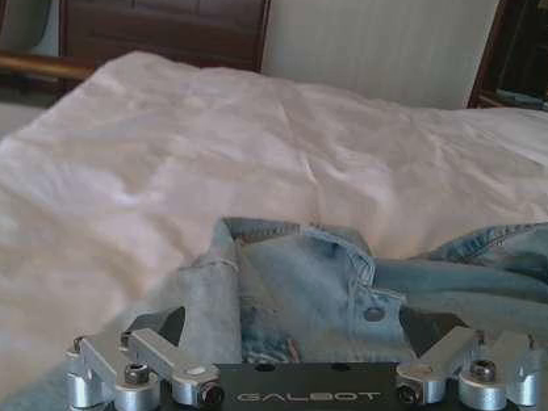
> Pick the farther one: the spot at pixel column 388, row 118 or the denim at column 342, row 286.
The spot at pixel column 388, row 118.
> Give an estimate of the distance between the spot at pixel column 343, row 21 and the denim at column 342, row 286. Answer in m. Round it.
My estimate is 3.38 m.
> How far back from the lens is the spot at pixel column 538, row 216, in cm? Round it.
About 82 cm.
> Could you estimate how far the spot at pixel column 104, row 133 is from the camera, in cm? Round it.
It's roughly 81 cm from the lens.
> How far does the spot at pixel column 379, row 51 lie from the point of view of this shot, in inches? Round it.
143 in from the camera.
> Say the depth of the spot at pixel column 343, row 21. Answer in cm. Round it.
Close to 352 cm.
